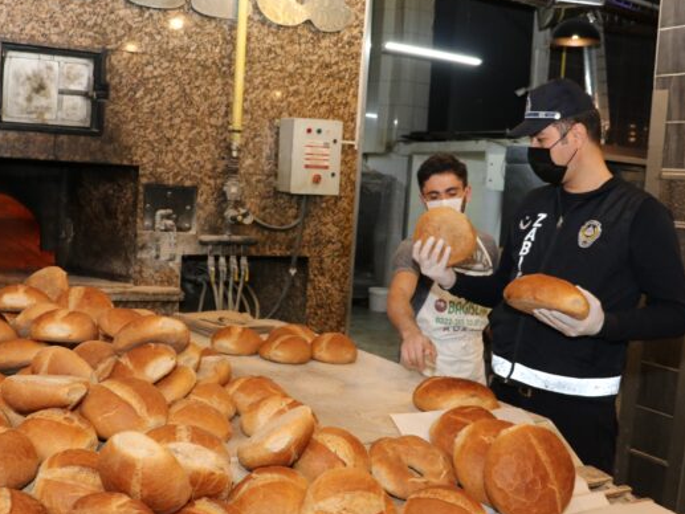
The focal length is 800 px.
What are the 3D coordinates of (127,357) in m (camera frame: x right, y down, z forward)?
(-0.50, 0.23, 1.84)

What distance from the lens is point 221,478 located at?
133cm

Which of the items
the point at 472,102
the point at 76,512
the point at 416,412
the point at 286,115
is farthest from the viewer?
the point at 472,102

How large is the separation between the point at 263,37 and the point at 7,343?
3.08 metres

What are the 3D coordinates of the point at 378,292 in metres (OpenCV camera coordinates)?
(0.46, 0.46, 10.62)

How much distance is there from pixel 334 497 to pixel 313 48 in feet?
12.8

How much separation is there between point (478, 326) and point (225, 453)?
2337 mm

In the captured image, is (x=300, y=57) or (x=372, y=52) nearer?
(x=300, y=57)

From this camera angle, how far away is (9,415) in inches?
64.2

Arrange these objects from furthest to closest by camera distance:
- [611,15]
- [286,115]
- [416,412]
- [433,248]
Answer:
[611,15], [286,115], [433,248], [416,412]

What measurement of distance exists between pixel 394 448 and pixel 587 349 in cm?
125

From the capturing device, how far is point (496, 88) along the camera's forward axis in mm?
10269

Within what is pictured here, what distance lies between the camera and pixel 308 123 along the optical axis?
466cm

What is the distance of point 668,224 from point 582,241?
0.83ft

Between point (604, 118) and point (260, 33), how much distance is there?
4.63m

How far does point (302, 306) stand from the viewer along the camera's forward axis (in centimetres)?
506

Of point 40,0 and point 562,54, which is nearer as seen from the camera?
point 40,0

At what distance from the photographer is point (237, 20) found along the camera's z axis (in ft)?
14.9

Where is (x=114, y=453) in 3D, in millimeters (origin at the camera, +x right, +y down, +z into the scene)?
(-355, 307, 1224)

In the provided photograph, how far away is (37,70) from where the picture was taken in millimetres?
4039

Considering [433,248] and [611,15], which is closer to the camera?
[433,248]

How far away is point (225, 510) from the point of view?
4.16ft

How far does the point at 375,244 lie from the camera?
11.3 meters
